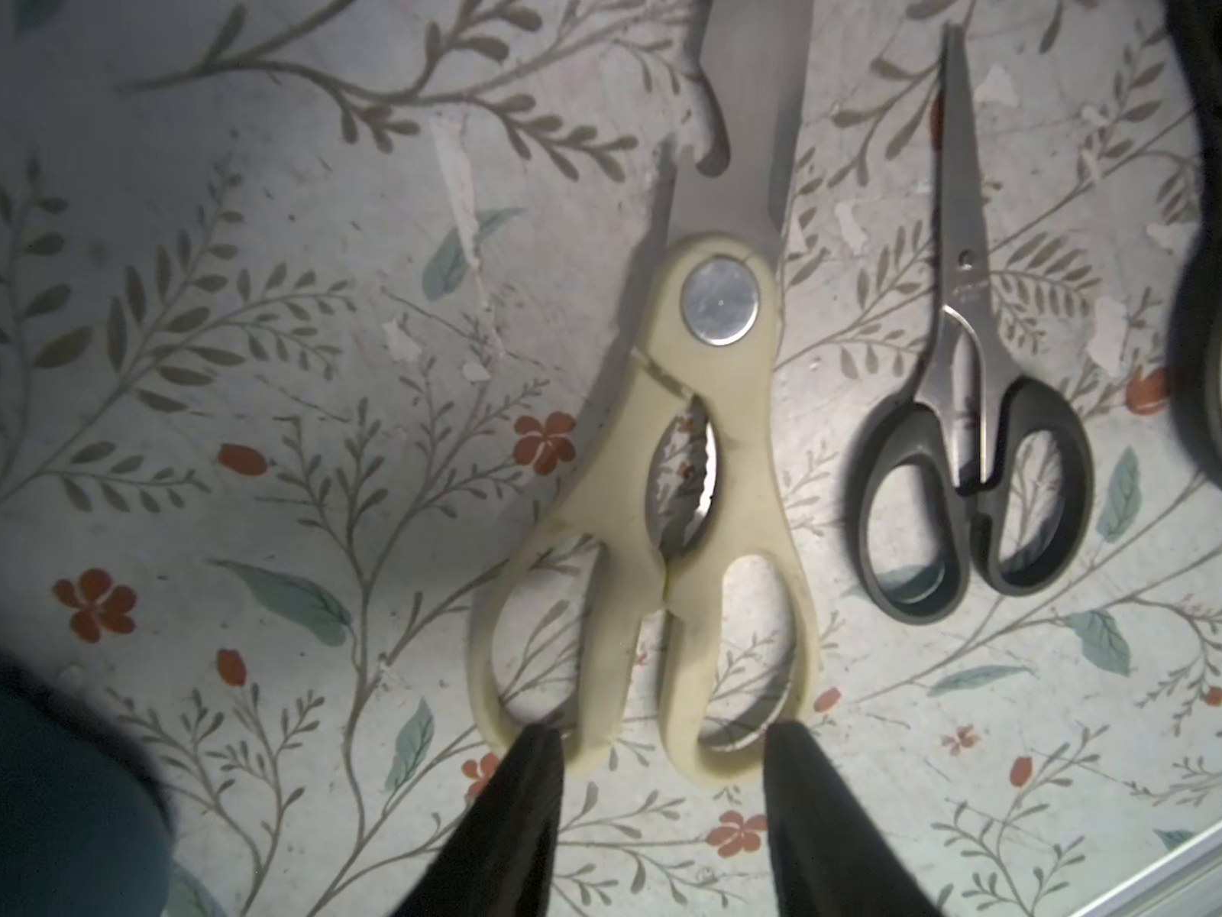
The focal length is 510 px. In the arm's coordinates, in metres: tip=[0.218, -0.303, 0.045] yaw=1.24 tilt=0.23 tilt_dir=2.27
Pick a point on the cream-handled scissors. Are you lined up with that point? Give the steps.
Cream-handled scissors: pixel (705, 345)
Where the gripper would land: (641, 643)
Offset right in the picture ~ 0.014 m
Offset up in the picture ~ 0.066 m
Picture right, in the arm's axes = (cos(yaw), sin(yaw)) = (cos(1.24), sin(1.24)) = (0.325, 0.946)
Picture up, in the arm's axes = (-sin(yaw), cos(yaw)) = (-0.946, 0.325)
Move = offset right * picture right + offset up * picture up = 0.014 * (0.325, 0.946) + 0.066 * (-0.946, 0.325) = (-0.058, 0.035) m
New position = tip + move = (0.218, -0.303) + (-0.058, 0.035) = (0.160, -0.268) m
Length of the move = sqrt((-0.058)**2 + 0.035**2) = 0.068 m
Lined up (within 0.02 m)? 0.068 >= 0.02, so no
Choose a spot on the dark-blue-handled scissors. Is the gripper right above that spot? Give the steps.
Dark-blue-handled scissors: pixel (1020, 409)
Where the gripper would land: (641, 643)
Offset right in the picture ~ 0.085 m
Offset up in the picture ~ 0.054 m
Picture right, in the arm's axes = (cos(yaw), sin(yaw)) = (cos(1.24), sin(1.24)) = (0.325, 0.946)
Picture up, in the arm's axes = (-sin(yaw), cos(yaw)) = (-0.946, 0.325)
Move = offset right * picture right + offset up * picture up = 0.085 * (0.325, 0.946) + 0.054 * (-0.946, 0.325) = (-0.023, 0.098) m
New position = tip + move = (0.218, -0.303) + (-0.023, 0.098) = (0.195, -0.205) m
Length of the move = sqrt((-0.023)**2 + 0.098**2) = 0.101 m
Lined up (within 0.02 m)? 0.101 >= 0.02, so no
